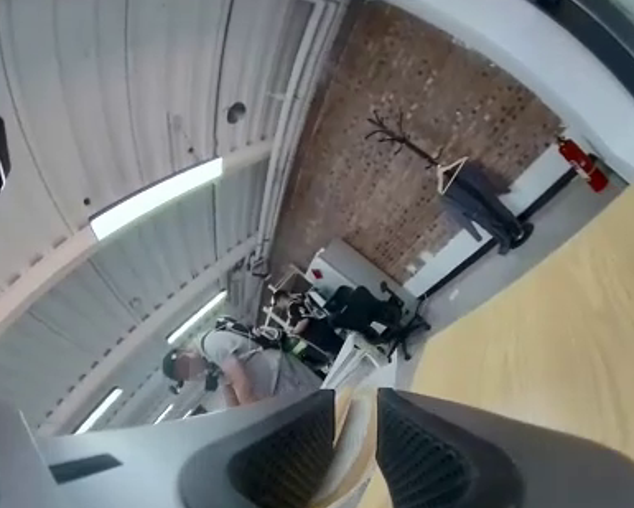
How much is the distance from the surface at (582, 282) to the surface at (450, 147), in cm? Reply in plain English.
I get 231 cm.
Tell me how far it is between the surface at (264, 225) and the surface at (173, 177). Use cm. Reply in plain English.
My estimate is 200 cm.
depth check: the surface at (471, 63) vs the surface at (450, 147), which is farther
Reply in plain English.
the surface at (450, 147)
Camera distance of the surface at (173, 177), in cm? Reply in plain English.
Estimated at 188 cm.
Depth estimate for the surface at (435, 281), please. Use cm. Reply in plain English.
It's 299 cm away.
